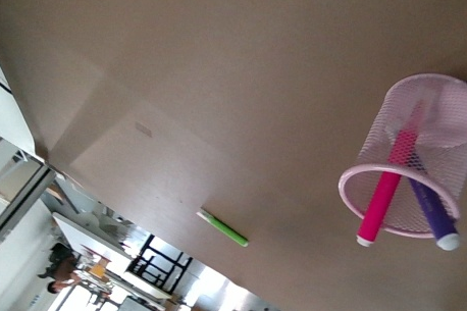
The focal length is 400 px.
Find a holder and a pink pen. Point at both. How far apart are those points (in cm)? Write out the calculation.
Holder: pixel (450, 130), depth: about 28.9 cm
Pink pen: pixel (402, 152), depth: about 27.9 cm
Gap in the image plane: about 4.3 cm
Depth gap = 28.9 - 27.9 = 1.0 cm
Total distance = sqrt(gap in the image plane^2 + depth gap^2) = sqrt(4.3^2 + 1.0^2) = 4.4 cm
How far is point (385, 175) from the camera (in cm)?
30.0
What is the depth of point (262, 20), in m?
0.336
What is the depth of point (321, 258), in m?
0.741
